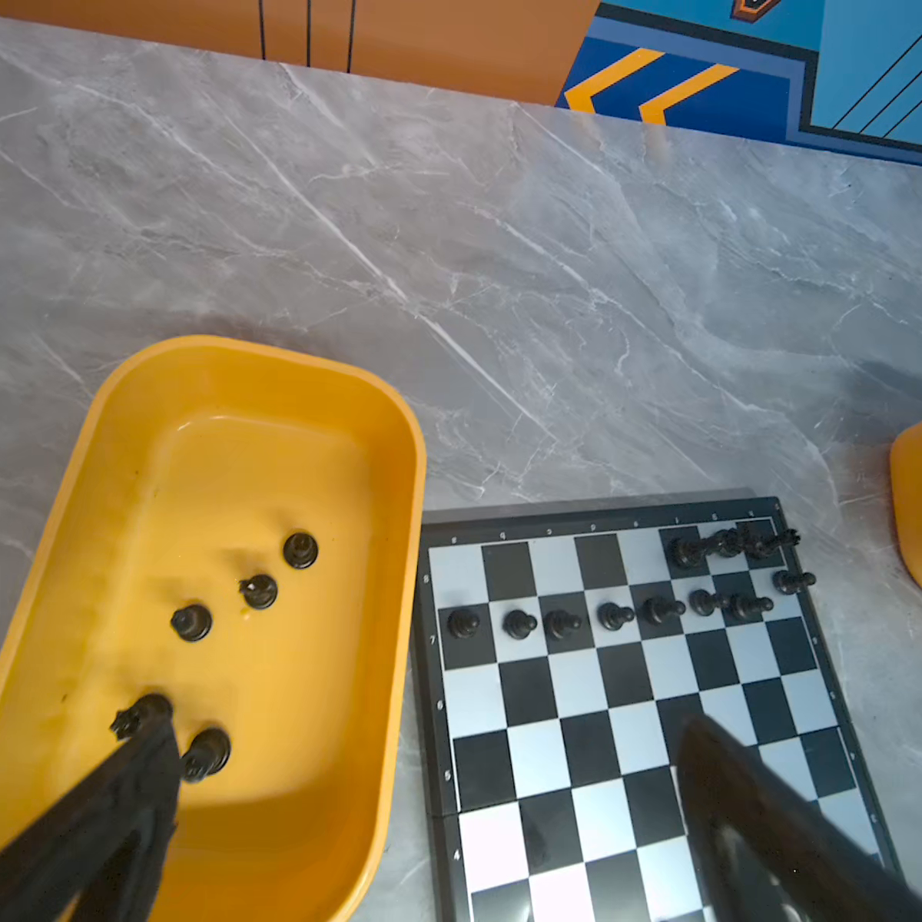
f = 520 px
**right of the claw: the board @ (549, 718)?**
Yes.

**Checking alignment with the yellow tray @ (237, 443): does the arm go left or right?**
Left.

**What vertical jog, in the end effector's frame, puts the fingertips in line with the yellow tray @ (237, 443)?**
2.0 inches down.

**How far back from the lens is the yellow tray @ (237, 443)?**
12.4 inches.

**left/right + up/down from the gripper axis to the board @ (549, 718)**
2.7 inches right, 6.7 inches down.

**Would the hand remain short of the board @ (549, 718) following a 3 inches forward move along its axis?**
Yes.

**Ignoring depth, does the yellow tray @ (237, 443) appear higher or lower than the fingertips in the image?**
Higher.

